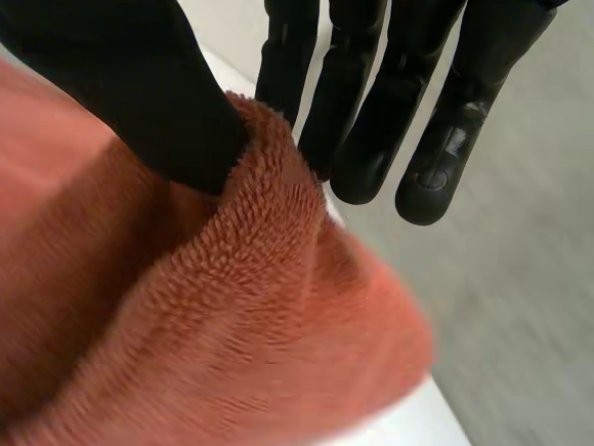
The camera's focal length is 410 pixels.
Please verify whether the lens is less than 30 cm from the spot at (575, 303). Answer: no
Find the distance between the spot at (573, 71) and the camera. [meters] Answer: 0.570 m
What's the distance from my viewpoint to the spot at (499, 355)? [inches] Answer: 22.1 in
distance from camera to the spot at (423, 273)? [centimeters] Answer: 63.5 cm
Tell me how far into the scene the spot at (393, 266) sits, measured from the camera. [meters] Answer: 0.663 m
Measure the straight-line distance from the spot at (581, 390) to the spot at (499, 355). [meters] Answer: 0.097 m
